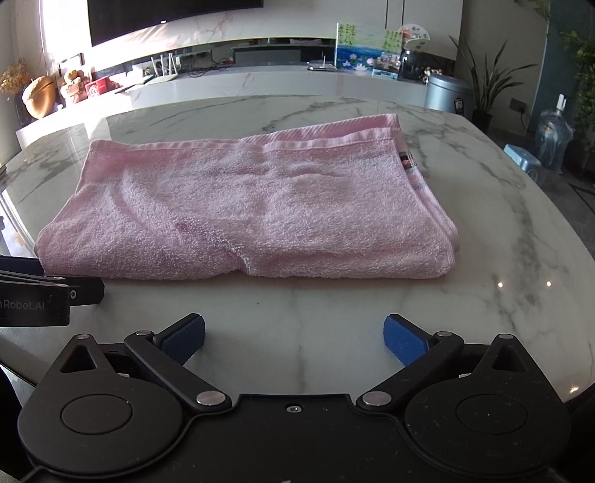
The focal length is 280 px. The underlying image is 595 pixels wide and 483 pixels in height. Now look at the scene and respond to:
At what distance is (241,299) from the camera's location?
0.562ft

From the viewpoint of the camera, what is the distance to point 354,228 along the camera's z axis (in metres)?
0.180

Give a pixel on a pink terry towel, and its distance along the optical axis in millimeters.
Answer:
(251, 207), 200 millimeters

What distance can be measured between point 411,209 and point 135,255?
0.676 feet

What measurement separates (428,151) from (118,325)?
393 mm

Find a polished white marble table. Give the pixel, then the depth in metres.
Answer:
(484, 259), 0.198 metres

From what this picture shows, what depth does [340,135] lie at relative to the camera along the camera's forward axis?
27.2cm

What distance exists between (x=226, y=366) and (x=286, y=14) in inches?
70.78

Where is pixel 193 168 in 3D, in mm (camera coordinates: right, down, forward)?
(-99, -71, 252)

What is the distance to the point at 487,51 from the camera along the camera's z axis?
122.1 cm

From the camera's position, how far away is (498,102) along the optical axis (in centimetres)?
148.1

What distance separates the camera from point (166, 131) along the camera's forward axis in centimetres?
39.6

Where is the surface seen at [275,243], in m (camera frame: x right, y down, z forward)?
(-0.013, 0.001, 0.167)

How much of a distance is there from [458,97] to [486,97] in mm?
510

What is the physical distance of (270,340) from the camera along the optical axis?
151mm

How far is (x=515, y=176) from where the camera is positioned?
31.9cm

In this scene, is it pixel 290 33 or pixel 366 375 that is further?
pixel 290 33

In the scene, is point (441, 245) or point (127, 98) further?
point (127, 98)

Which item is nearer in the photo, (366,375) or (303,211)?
(366,375)
